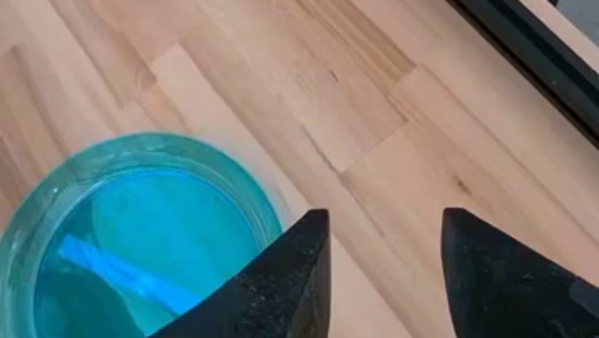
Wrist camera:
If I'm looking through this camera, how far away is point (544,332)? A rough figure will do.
Approximately 6 cm
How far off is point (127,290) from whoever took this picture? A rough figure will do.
Approximately 29 cm
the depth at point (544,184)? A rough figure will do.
Approximately 26 cm
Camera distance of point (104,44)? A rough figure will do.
Approximately 33 cm
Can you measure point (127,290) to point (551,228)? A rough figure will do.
Approximately 22 cm
